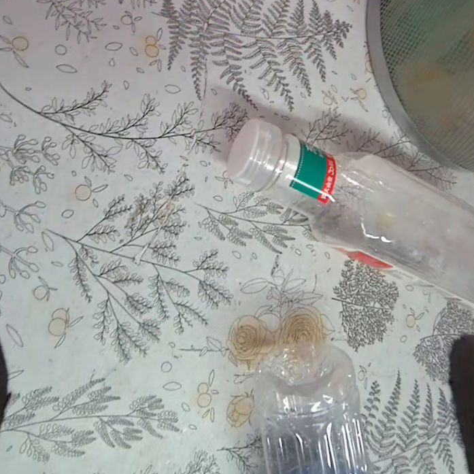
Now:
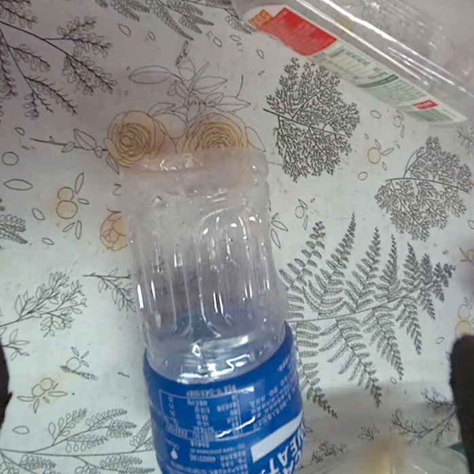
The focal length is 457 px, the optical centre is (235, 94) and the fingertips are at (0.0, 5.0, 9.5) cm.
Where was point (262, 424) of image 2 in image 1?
out of view
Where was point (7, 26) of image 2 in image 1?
[161, 267]
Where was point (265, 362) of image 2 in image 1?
out of view
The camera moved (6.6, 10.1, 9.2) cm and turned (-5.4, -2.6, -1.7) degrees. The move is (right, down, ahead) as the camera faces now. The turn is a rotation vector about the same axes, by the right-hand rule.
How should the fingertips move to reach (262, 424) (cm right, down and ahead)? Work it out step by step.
Match in image 1: out of view, so can't triangulate
Depth by eye ≈ 16.8 cm
Right of the camera ≈ 1.0 cm
Down from the camera ≈ 11.3 cm
Offset = (right, down, depth) - fingertips = (1.0, 11.3, 16.8) - (0.0, 5.0, 9.5) = (1.0, 6.3, 7.3) cm
Between the fingers? no
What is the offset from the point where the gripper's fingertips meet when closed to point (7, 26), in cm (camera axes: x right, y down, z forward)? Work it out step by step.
Match in image 1: (161, 267)
Lens distortion: small, but non-square pixels can throw off triangulation
Depth by eye ≈ 20.3 cm
Right of the camera ≈ -10.1 cm
Down from the camera ≈ -2.8 cm
Offset = (right, down, depth) - fingertips = (-10.1, -2.8, 20.3) - (0.0, 5.0, 9.5) = (-10.1, -7.8, 10.8) cm
Between the fingers? no
